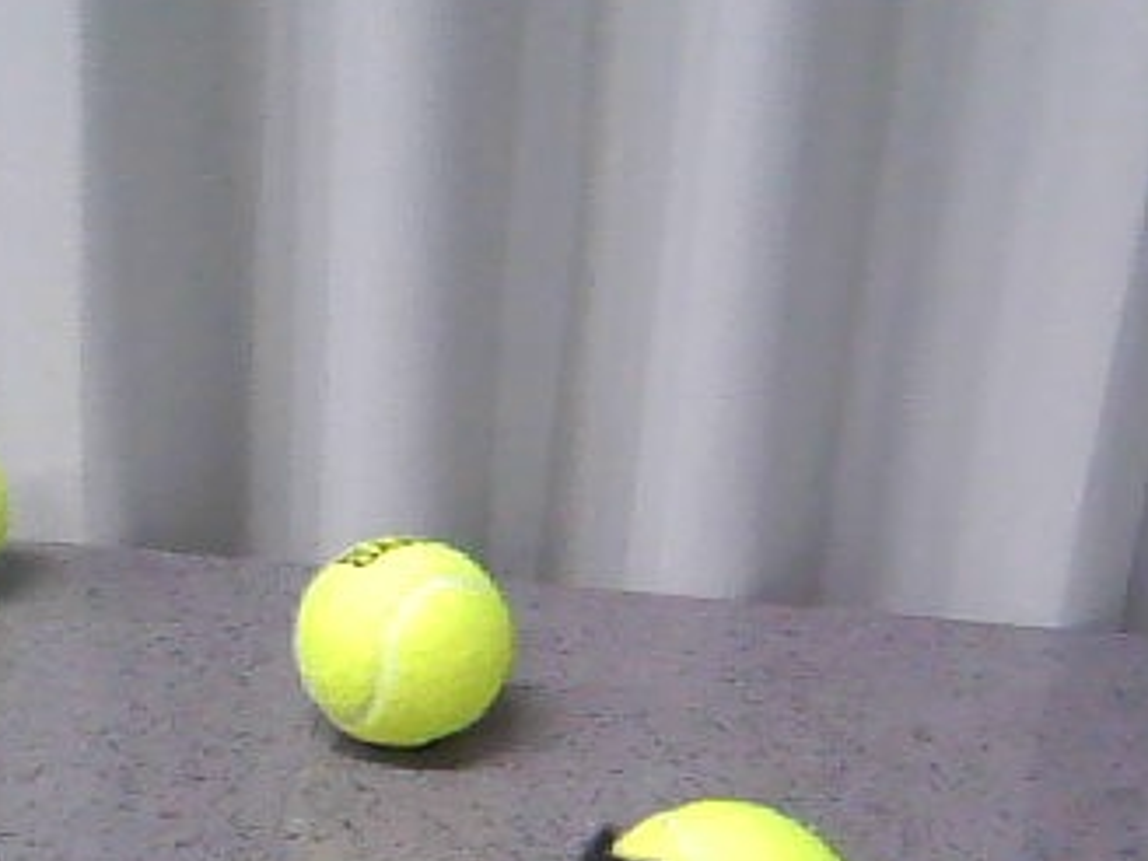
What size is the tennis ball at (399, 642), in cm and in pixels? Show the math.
Physical span ≈ 6.7 cm
Endpoints: (295, 642), (512, 642)
Span in the image = 512 - 295 = 217 px
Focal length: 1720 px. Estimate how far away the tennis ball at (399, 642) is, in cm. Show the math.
Depth = focal length * physical span / span in the image = 1720 * 6.7 / 217 = 53.1 cm
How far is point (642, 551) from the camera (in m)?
0.71
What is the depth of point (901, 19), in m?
0.65
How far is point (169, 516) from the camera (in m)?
0.71
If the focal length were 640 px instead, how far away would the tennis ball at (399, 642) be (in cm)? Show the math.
Depth = focal length * physical span / span in the image = 640 * 6.7 / 217 = 19.8 cm
